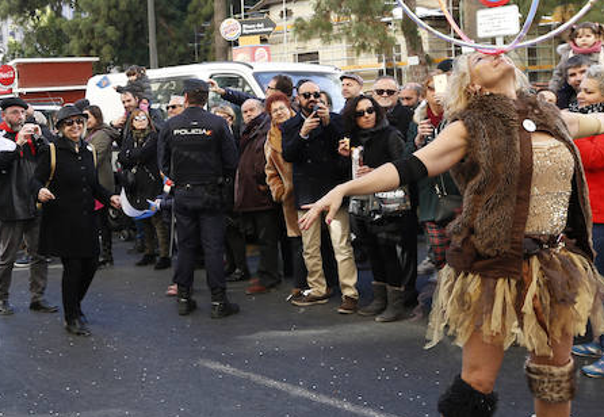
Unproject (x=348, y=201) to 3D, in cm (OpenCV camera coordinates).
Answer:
(40, -7, 744)

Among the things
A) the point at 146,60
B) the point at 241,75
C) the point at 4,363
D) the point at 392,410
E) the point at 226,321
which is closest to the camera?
the point at 392,410

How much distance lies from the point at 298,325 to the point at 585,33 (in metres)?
3.37

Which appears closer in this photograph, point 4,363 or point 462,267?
point 462,267

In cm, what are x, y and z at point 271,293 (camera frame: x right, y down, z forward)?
(-32, 85, 840)

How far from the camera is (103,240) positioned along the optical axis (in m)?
10.3

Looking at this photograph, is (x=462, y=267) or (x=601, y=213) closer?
(x=462, y=267)

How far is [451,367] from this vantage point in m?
5.81

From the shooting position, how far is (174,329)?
703cm

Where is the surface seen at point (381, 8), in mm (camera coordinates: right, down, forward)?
(1927, -4926, 20641)

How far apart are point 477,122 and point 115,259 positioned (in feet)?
26.5

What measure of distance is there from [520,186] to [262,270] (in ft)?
17.7

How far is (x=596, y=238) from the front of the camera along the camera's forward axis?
556 cm

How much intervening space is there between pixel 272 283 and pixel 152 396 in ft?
11.1

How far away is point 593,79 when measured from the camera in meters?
5.18

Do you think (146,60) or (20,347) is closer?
(20,347)

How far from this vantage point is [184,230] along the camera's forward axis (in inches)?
297

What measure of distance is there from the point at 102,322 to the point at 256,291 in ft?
5.65

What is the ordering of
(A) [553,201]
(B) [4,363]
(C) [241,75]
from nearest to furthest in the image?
(A) [553,201]
(B) [4,363]
(C) [241,75]

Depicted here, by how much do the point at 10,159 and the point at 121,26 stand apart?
23.5 metres

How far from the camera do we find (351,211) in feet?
24.6

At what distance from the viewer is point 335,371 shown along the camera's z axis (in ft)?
18.9

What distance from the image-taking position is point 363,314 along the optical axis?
740cm
